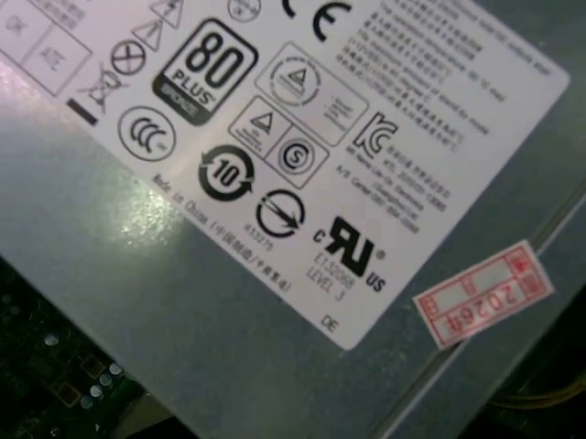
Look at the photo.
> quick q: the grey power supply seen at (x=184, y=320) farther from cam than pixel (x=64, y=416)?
Nope
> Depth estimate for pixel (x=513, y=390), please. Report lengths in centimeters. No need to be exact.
19 cm
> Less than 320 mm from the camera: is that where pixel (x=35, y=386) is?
Yep
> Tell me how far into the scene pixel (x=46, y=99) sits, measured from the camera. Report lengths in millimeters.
46 mm
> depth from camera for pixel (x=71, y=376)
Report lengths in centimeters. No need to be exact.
19 cm
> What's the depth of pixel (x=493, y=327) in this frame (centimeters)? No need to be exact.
4 cm
